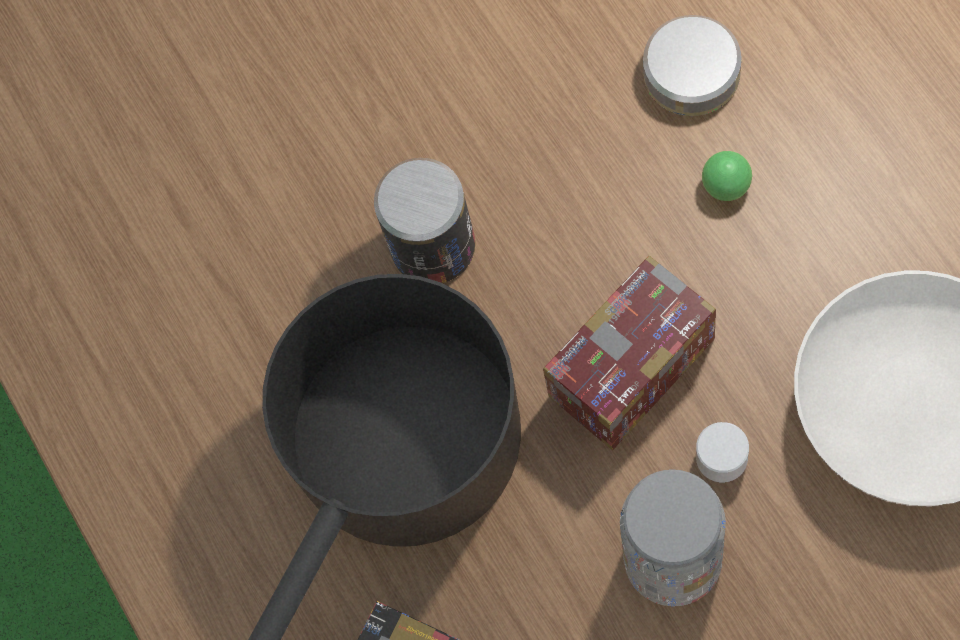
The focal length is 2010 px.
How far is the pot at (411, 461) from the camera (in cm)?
163.8
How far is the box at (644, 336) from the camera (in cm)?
165.0
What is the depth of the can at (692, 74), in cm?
178.9
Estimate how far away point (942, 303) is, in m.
1.657
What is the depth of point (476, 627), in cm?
162.9
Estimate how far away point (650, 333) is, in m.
1.619
